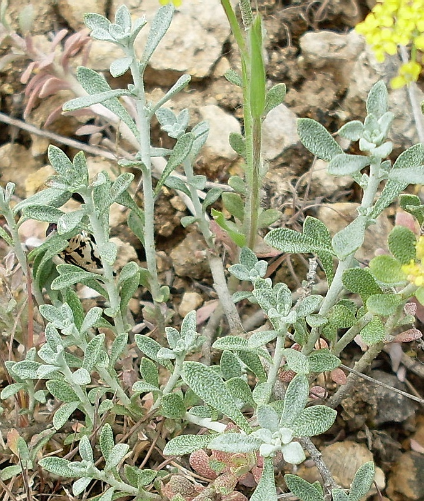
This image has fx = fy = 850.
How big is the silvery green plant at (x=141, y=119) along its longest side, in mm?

Maybe 52 millimetres.

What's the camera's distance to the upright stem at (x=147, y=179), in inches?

It's 5.7 inches away.

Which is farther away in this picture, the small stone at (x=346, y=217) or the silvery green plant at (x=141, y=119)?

The small stone lies farther out.

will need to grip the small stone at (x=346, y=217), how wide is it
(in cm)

The small stone at (x=346, y=217): about 1.1 centimetres.

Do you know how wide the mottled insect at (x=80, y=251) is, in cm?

Roughly 0.7 centimetres.

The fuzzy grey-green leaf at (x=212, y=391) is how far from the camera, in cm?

Approximately 12.4 centimetres.

